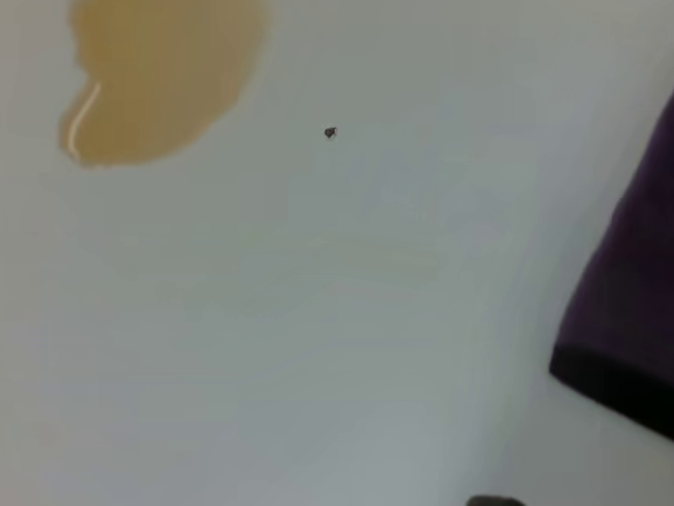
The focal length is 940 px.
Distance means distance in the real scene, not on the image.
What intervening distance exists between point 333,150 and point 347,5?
56 millimetres

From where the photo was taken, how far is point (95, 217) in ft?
1.162

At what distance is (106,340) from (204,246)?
0.049m

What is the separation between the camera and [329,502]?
31.8 cm

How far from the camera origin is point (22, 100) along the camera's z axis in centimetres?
37.0

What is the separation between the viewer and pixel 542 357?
12.54 inches

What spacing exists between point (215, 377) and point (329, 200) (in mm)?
76

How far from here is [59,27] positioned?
375 millimetres

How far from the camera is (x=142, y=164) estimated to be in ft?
1.169

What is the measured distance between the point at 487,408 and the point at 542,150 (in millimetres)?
93

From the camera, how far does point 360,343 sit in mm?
329

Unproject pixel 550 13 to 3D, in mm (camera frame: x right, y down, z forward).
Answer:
(76, -86, 347)

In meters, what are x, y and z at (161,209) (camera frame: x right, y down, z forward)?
(-0.065, -0.016, 0.351)

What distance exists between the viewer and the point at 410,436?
0.319 m

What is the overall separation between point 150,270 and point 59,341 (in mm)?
42

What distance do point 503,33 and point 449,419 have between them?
14.0cm

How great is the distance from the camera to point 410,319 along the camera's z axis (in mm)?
328

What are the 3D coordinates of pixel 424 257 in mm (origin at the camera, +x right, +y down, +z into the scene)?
(31, 2, 332)
